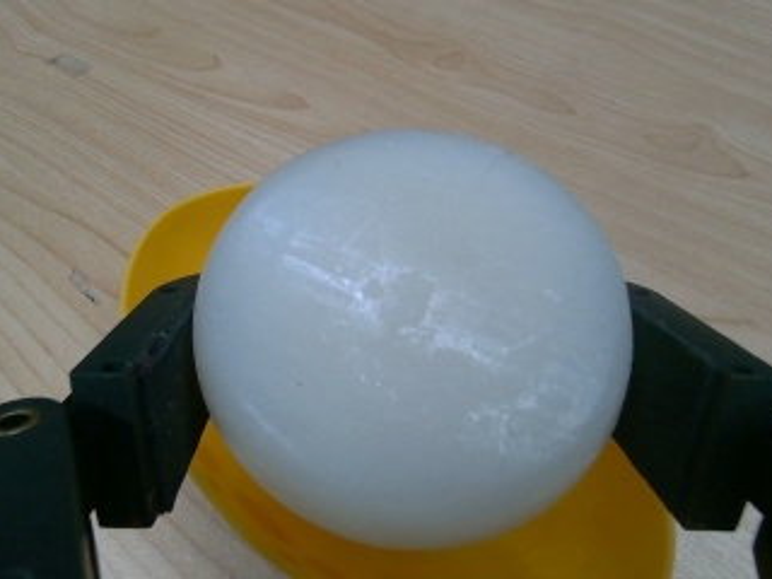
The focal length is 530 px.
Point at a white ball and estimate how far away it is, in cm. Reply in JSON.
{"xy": [413, 319], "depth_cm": 6.8}
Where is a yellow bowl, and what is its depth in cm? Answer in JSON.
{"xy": [601, 536], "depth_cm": 9.2}
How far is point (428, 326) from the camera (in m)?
0.068
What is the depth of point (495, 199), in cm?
7.7
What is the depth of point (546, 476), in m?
0.065
